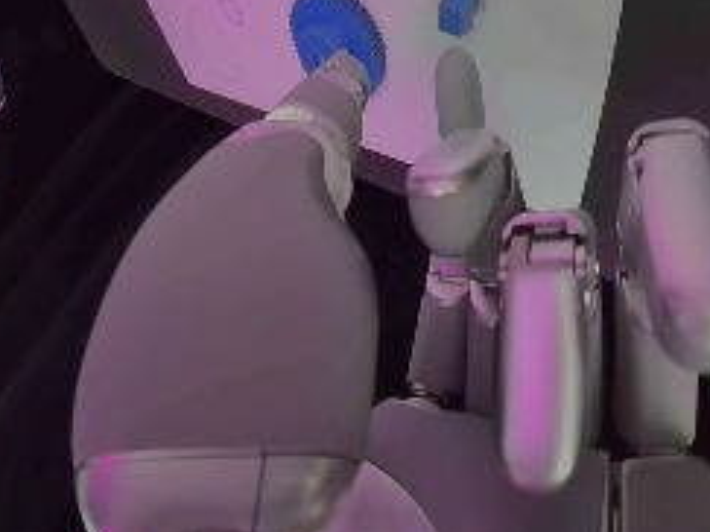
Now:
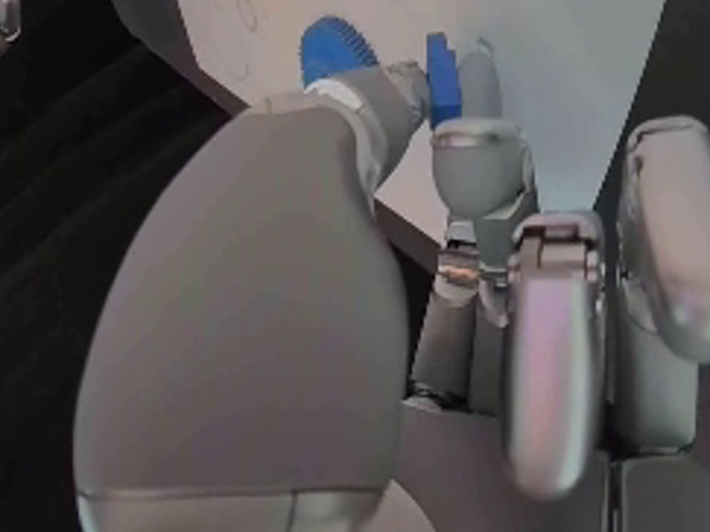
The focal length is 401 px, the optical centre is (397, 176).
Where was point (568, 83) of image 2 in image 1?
out of view
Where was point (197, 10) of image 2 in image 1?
[179, 23]
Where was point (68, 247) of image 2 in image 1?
[89, 302]
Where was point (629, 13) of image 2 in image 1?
out of view
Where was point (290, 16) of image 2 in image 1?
out of view
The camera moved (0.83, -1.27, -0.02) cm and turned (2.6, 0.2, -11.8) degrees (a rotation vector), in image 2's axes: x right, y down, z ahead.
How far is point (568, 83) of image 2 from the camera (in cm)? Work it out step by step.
Same point in image 1: out of view, so can't triangulate
Depth by eye: about 13.9 cm
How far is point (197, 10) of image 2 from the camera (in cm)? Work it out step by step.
Same point in image 1: (179, 23)
Lens distortion: too large to triangulate
Depth by eye: about 31.2 cm
